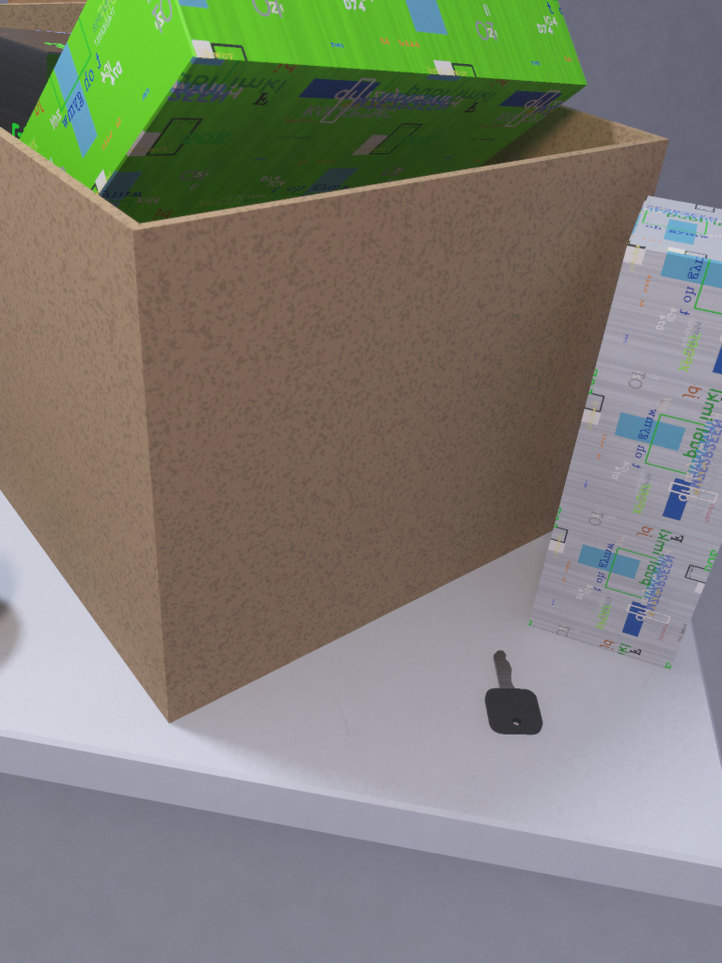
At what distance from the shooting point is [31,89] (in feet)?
1.392

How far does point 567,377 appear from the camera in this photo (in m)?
0.445

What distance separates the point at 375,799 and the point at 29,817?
108.0 centimetres

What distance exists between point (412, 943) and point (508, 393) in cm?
98.6

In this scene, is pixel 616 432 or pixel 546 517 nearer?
pixel 616 432

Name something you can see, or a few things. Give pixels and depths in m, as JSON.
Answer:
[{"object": "box", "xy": [646, 449], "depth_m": 0.378}]

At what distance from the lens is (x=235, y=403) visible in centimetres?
31.7

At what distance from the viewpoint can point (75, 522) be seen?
1.328 feet

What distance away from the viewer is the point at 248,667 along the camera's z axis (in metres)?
0.402

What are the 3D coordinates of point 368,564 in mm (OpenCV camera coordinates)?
(3, 39, 420)

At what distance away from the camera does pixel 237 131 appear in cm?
33.7

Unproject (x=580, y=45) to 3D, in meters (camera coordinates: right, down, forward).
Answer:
(0.829, -1.646, 3.359)

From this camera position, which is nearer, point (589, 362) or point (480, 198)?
point (480, 198)

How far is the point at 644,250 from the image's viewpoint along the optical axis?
33.5 centimetres

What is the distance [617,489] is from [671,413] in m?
0.044

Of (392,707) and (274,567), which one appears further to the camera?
(392,707)

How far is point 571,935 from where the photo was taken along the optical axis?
46.86 inches

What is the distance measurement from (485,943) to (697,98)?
334.4cm
